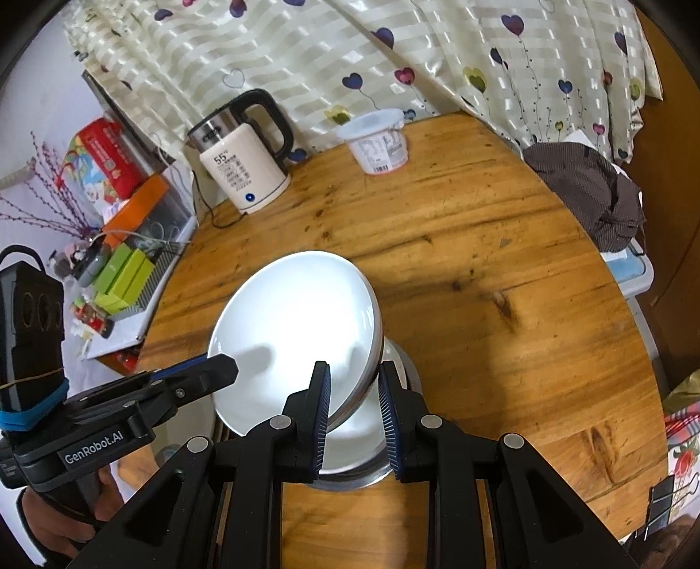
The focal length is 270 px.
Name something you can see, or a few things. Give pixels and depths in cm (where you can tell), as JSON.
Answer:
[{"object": "brown cloth", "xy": [589, 188]}, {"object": "plate", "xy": [293, 326], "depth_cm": 18.1}, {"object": "bowl", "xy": [354, 441]}, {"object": "cluttered shelf", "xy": [121, 263], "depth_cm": 54.5}]

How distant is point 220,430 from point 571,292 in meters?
0.376

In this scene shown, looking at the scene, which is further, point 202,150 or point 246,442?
point 202,150

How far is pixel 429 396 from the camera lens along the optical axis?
200 mm

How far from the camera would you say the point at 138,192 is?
58.5 cm

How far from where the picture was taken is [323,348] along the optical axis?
172 millimetres

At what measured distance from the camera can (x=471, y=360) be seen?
203 millimetres

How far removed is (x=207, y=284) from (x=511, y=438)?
0.508 m

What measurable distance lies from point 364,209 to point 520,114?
0.524 metres

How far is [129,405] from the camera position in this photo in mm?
78

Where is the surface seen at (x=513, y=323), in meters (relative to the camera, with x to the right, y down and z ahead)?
(0.142, 0.032, 0.204)

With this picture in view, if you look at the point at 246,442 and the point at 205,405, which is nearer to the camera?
the point at 246,442

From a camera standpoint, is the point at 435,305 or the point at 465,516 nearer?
the point at 465,516

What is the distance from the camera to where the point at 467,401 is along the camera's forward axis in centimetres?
18.4

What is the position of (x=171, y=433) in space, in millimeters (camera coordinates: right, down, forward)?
(-232, 188, 255)

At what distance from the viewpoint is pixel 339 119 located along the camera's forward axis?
1.915 ft

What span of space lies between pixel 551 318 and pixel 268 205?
53.7 cm

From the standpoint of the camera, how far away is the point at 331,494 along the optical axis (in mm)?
176
